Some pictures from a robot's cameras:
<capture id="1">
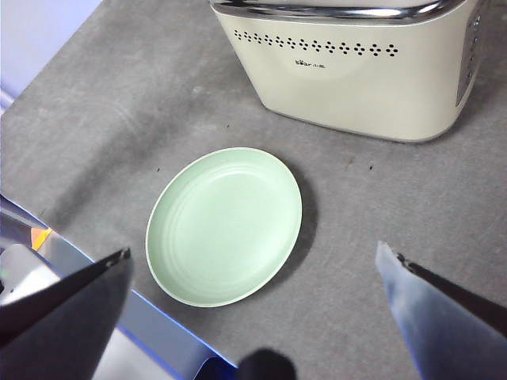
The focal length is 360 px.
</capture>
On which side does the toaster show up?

right

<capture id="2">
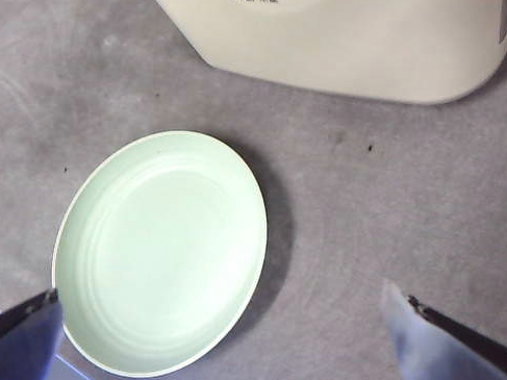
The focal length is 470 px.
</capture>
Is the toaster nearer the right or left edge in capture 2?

right

